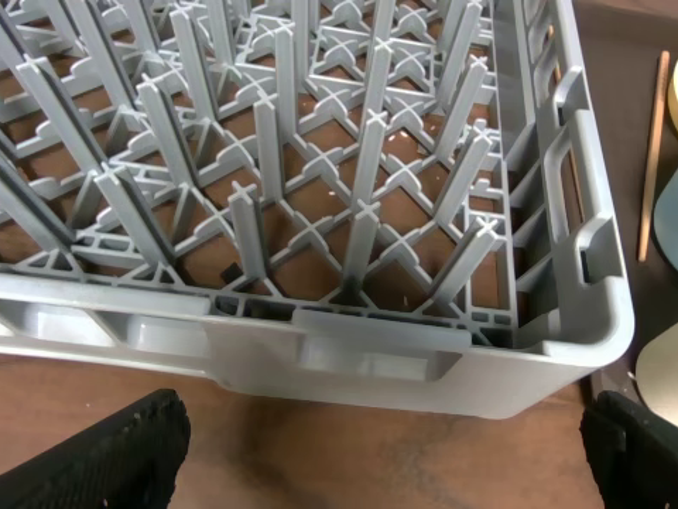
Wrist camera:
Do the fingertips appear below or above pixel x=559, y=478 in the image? Above
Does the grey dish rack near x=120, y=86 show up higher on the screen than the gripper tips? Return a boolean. True
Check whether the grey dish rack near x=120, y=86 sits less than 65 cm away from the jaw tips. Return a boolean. True
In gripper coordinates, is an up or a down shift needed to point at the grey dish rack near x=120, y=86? Up
